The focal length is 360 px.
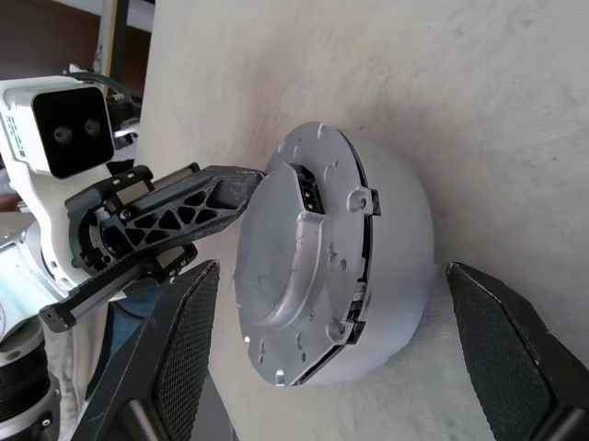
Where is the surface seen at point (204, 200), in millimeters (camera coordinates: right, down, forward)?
(-35, -8, 148)

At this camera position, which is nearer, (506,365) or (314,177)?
(506,365)

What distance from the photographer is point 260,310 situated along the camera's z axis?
115 millimetres

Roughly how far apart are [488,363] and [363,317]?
2.9 cm

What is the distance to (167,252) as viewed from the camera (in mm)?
172

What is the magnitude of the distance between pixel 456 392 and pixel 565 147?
0.073 metres

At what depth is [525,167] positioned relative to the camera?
9.5 cm

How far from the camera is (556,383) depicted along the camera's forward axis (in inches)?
2.41

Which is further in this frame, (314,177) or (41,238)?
(41,238)

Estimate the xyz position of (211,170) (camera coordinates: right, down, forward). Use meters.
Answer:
(-0.032, -0.020, 0.147)

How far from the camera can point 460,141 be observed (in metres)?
0.112

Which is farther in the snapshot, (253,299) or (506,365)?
(253,299)

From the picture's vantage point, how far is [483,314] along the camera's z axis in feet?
0.266

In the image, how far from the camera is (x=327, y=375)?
0.099 m

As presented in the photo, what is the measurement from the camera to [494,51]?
0.106 m

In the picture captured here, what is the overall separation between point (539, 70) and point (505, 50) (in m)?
0.012

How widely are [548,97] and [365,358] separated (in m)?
0.085

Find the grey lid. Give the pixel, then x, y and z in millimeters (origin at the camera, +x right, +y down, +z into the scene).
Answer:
(294, 257), at (1, 10, 98)
